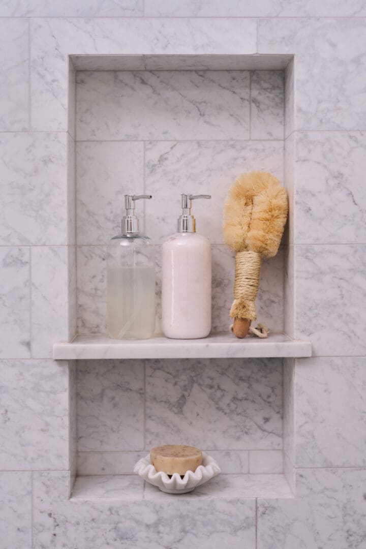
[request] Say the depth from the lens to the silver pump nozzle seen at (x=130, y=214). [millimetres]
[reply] 1162 millimetres
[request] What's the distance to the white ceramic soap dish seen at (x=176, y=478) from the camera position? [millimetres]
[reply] 1112 millimetres
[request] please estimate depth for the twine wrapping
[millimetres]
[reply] 1154 millimetres
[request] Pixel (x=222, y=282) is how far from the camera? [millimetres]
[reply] 1223 millimetres
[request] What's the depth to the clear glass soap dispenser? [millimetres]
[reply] 1154 millimetres
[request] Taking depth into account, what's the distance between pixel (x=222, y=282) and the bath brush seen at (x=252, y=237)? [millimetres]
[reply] 106 millimetres
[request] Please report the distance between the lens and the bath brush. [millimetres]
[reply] 1146 millimetres
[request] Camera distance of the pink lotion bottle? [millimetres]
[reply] 1141 millimetres
